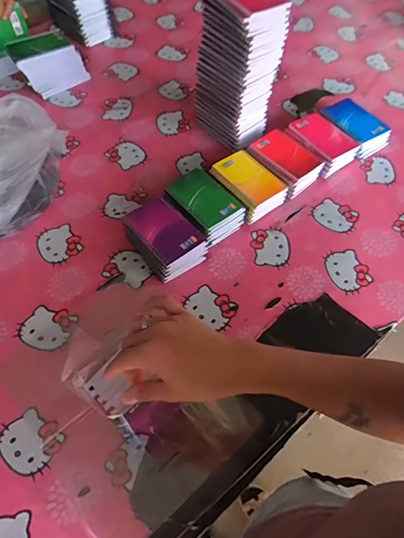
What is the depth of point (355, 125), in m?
0.843
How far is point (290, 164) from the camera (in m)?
0.784
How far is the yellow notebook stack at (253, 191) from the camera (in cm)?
77.6
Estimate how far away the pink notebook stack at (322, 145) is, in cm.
84.6
